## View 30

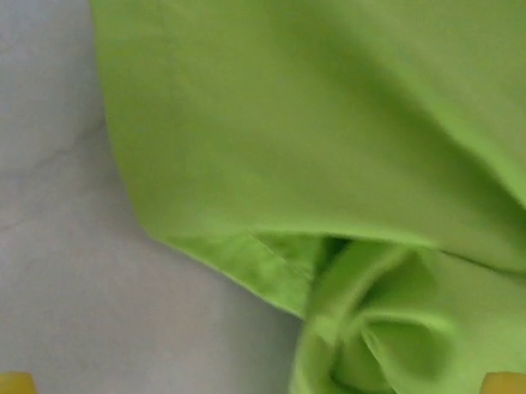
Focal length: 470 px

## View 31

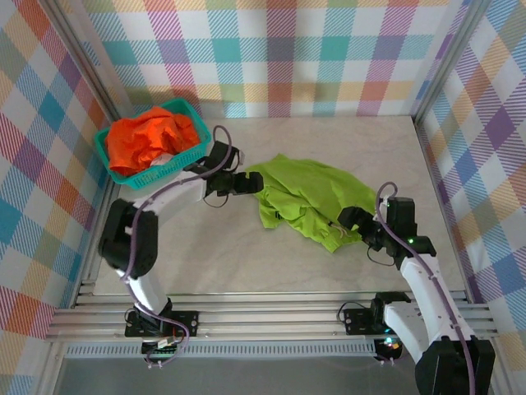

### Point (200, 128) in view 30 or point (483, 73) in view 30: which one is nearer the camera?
point (200, 128) in view 30

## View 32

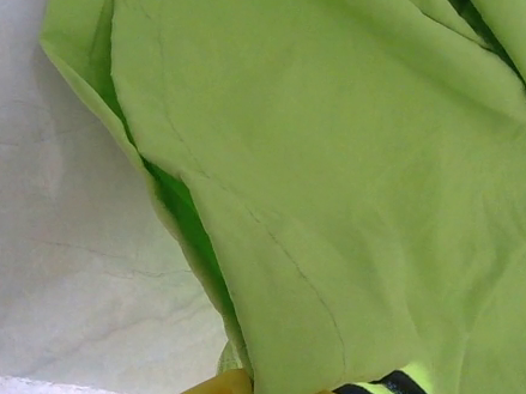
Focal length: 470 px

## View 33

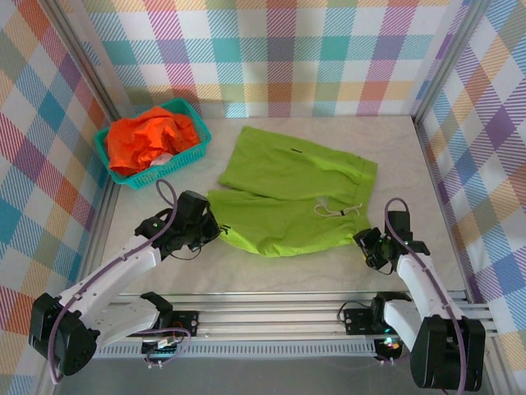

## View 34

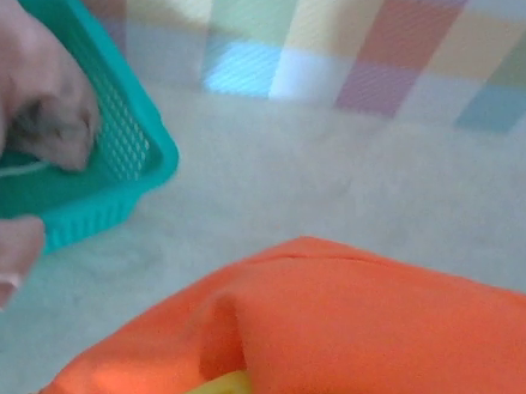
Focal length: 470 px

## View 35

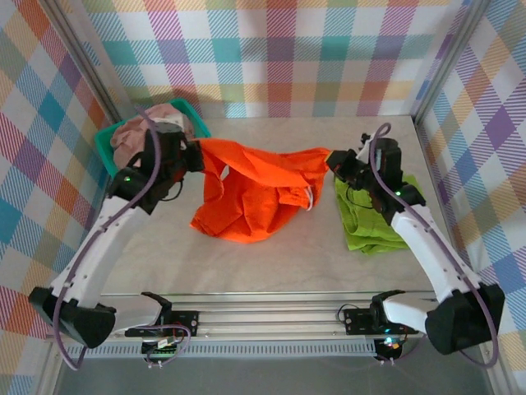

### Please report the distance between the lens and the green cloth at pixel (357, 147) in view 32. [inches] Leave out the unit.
9.1

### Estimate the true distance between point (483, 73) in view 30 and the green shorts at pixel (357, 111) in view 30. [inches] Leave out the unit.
2.3

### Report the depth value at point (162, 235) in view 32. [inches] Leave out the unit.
7.8

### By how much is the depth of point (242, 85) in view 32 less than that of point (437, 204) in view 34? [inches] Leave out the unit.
14.4

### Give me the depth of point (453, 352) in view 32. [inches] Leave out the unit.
10.0

